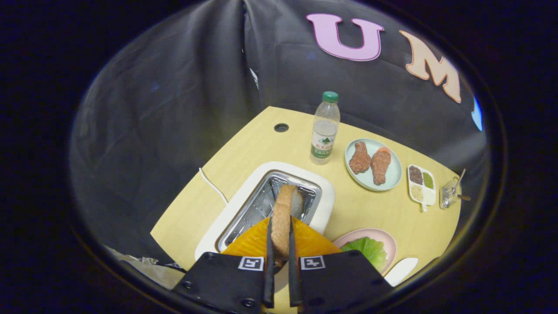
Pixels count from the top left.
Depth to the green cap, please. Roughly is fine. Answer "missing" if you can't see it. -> I'd say 237 mm.
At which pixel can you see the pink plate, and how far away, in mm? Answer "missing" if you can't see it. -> (388,242), 212 mm
